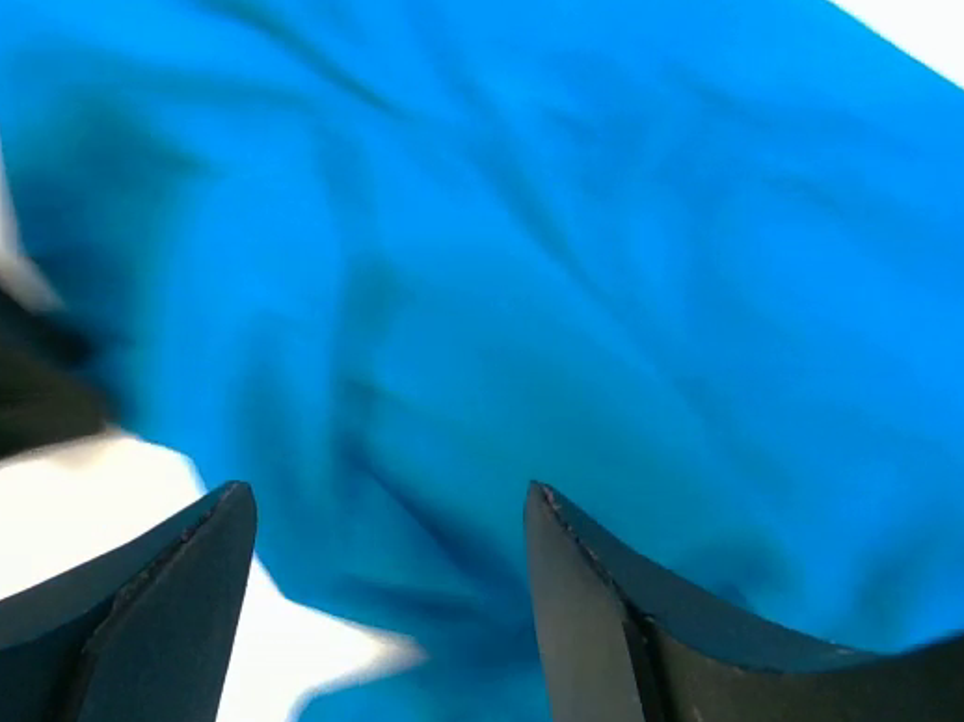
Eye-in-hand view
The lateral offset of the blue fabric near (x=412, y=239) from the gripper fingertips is 0.003 meters to the right.
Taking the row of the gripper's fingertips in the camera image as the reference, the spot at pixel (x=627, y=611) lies below it.
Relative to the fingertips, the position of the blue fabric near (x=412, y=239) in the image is higher.
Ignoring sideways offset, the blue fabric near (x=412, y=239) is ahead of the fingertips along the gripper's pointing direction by 0.131 meters.
